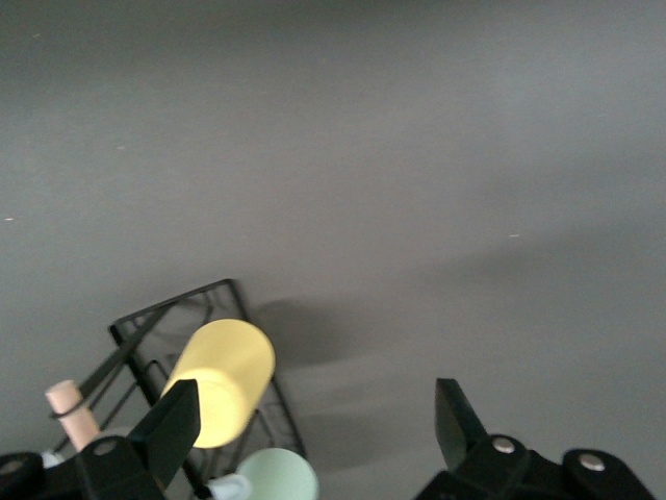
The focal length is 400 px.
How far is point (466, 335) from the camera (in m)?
0.431
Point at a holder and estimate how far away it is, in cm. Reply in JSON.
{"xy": [168, 318], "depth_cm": 41.2}
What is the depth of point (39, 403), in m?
0.426
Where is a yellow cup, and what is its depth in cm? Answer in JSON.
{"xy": [224, 375], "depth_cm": 26.7}
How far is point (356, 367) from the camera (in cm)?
43.4
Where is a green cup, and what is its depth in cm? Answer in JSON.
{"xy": [277, 474], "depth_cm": 34.5}
